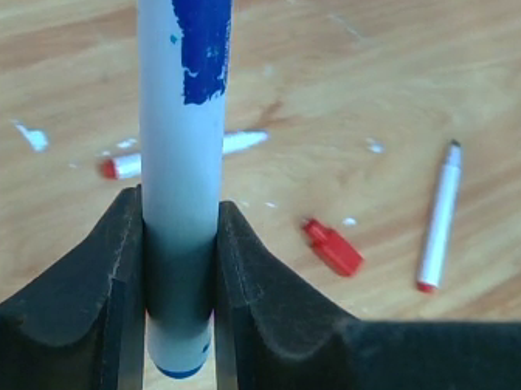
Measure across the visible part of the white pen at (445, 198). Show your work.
Actual size ≈ 8.5 cm
Endpoints: (425, 292), (458, 142)
Size in pixels = √((458 − 425)² + (292 − 142)²) = 154 px
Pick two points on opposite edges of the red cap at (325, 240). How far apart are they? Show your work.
Actual size ≈ 3.6 cm
Endpoints: (306, 221), (355, 270)
Size in pixels = √((355 − 306)² + (270 − 221)²) = 69 px
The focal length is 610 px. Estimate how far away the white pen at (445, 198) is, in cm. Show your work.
Distance = focal length × actual size ÷ size in pixels = 610 × 8.5 ÷ 154 = 33.7 cm
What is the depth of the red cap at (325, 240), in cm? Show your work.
Distance = focal length × actual size ÷ size in pixels = 610 × 3.6 ÷ 69 = 31.8 cm
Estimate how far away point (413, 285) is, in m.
0.327
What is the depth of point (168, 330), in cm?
12.5
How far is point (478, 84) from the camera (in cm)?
35.3
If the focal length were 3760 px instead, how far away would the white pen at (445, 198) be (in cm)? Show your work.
Distance = focal length × actual size ÷ size in pixels = 3760 × 8.5 ÷ 154 = 207.5 cm
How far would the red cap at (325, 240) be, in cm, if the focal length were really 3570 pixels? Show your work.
Distance = focal length × actual size ÷ size in pixels = 3570 × 3.6 ÷ 69 = 186.3 cm
